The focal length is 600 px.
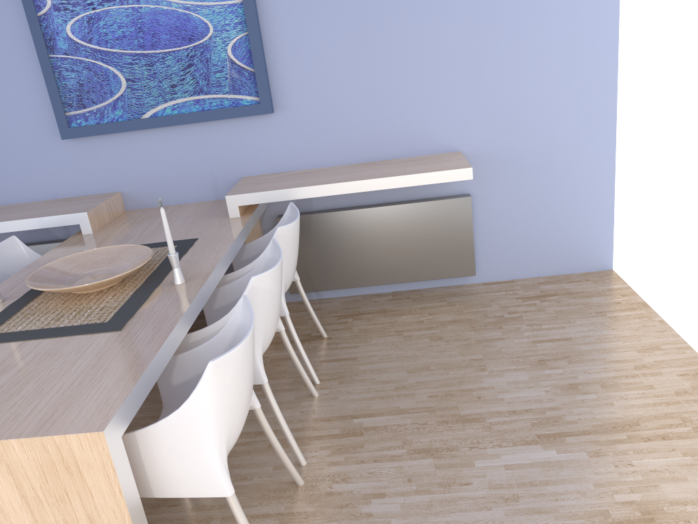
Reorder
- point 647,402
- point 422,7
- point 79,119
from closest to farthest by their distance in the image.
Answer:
point 647,402 → point 422,7 → point 79,119

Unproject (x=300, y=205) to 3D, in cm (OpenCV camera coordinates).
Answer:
(-30, -34, 367)

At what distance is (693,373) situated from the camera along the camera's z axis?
8.56 ft

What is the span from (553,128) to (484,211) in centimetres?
60

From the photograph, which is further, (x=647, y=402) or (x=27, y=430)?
(x=647, y=402)

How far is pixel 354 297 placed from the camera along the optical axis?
383cm

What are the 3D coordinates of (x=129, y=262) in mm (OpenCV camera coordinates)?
(-939, 1, 2589)

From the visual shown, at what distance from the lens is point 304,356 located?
2883 mm

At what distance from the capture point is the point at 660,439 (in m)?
2.25

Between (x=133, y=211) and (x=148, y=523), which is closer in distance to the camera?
(x=148, y=523)

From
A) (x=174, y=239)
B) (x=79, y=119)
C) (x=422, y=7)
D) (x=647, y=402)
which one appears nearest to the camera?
(x=647, y=402)

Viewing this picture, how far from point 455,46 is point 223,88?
1308 millimetres

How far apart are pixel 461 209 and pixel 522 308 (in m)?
0.67

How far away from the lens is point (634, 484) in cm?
206

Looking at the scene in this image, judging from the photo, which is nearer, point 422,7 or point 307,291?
point 422,7

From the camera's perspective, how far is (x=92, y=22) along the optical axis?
3287mm

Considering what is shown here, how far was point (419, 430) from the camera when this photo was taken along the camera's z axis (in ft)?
8.13

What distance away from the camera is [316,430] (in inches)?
101

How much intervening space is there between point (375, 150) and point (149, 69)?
1.35 m

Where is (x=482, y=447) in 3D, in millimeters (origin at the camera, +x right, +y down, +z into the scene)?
(514, 714, 2333)

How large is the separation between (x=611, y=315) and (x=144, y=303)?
2.35 m

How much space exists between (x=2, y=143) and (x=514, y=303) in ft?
10.4

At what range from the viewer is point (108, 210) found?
3501 mm
